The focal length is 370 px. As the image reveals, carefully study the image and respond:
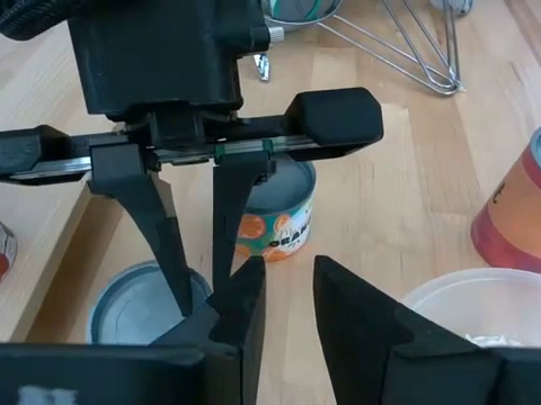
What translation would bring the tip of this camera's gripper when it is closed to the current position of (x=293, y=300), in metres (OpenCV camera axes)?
(0.010, 0.046, 0.134)

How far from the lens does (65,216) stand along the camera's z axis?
0.234 meters

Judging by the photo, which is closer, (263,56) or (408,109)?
(408,109)

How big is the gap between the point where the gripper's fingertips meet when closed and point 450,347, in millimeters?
58

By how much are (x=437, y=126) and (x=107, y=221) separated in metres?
0.306

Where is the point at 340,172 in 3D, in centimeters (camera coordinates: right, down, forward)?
(6.0, -2.5, 31.4)

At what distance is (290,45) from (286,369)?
36.8 cm

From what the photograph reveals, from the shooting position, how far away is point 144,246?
27.0 centimetres

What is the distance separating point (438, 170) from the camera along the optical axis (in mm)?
314

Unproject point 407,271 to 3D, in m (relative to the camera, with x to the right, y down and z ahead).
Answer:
(0.094, 0.048, 0.256)

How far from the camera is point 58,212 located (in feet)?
0.776

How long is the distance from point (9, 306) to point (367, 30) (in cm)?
46.5

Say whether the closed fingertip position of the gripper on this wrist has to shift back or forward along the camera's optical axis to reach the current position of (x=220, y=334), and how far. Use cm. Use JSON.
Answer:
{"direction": "back", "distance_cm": 4.9}

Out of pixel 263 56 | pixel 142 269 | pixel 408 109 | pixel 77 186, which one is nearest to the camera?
pixel 142 269

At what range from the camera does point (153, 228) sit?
170 mm

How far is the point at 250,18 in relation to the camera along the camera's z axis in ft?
0.376

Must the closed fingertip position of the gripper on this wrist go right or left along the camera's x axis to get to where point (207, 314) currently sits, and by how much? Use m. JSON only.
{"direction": "left", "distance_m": 0.017}

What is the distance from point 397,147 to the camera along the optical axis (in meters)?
0.332

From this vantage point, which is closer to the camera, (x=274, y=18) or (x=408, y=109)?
(x=408, y=109)

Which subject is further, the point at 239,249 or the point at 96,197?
the point at 96,197

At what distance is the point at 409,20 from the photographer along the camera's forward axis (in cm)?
47.2

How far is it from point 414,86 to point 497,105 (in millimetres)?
80

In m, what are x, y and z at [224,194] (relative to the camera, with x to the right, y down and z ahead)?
(-0.021, -0.004, 0.170)

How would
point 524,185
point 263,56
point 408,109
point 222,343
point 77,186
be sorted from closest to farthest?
point 222,343, point 524,185, point 77,186, point 408,109, point 263,56

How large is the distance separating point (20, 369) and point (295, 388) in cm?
20.2

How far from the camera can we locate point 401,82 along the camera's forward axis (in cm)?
39.3

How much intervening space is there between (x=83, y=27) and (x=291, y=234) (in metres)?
0.167
